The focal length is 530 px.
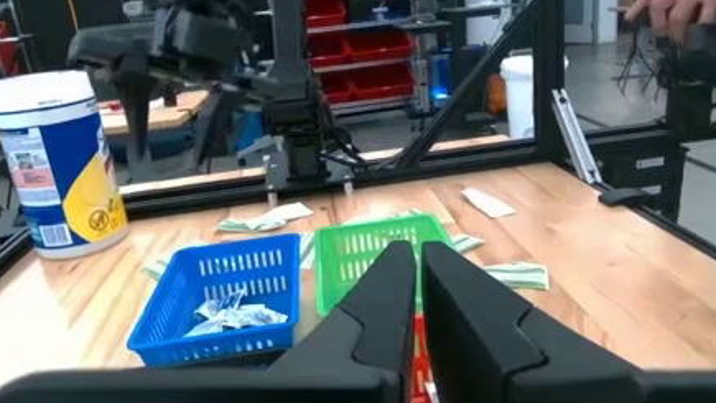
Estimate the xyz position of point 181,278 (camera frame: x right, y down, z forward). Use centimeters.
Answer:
(-15.4, 6.8, 47.5)

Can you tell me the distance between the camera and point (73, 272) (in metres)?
0.604

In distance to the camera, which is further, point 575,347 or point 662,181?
point 662,181

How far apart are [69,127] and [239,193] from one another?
0.234m

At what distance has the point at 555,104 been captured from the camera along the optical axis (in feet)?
2.392

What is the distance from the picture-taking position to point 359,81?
11.650 ft

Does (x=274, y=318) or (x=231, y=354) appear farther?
(x=274, y=318)

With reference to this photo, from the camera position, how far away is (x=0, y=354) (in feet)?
1.529

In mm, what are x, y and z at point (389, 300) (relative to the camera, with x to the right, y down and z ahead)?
(5, 14, 78)

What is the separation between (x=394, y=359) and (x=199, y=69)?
0.451 m

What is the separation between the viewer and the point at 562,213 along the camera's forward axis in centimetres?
60.7

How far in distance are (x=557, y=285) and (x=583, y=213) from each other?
0.168 m

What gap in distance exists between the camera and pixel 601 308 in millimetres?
430

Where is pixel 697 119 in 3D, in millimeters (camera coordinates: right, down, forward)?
(501, -121, 765)

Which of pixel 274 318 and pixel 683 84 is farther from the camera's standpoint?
pixel 683 84

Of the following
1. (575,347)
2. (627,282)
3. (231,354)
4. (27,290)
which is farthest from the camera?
(27,290)

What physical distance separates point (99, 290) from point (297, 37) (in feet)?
1.243

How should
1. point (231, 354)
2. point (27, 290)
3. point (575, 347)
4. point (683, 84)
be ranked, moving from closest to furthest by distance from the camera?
point (575, 347) → point (231, 354) → point (27, 290) → point (683, 84)

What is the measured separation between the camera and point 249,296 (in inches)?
19.55

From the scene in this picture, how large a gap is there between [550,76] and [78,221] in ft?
2.089

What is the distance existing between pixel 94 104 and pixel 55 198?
11.7 cm

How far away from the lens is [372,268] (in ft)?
0.301

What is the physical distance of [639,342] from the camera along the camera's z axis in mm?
386
